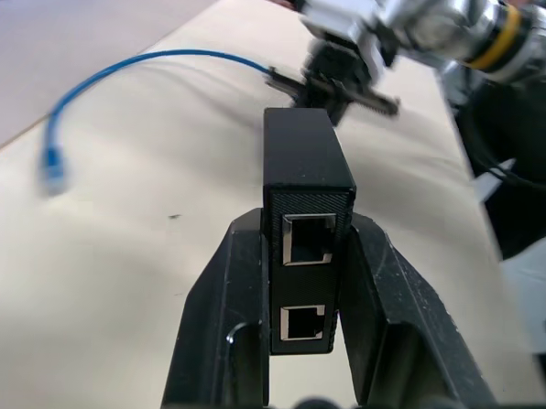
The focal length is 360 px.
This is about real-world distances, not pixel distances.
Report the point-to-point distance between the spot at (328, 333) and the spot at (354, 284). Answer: 2.5 centimeters
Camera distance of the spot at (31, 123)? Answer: 24.8 centimeters
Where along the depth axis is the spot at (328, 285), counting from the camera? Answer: 8.5 centimeters
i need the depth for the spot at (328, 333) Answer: 9.2 centimeters
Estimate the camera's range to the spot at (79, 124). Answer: 26.0 centimeters
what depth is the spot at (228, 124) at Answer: 31.6 centimeters
